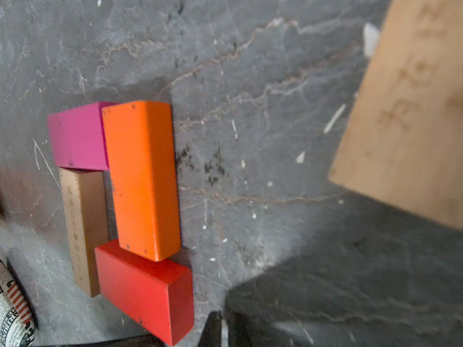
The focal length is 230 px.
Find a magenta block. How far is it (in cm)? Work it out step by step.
Pixel: (77, 138)
Endpoints: (78, 169), (82, 106)
Apparent span = sqrt((82 - 78)^2 + (169 - 106)^2) = 63 px
Actual span: about 3.1 cm
Distance from the camera = focal length * actual span / apparent span = 230 * 3.1 / 63 = 11.3 cm
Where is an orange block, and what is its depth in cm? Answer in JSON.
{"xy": [141, 177], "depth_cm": 9.3}
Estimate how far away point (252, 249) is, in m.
0.086
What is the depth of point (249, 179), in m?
0.081
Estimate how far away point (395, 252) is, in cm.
6.0
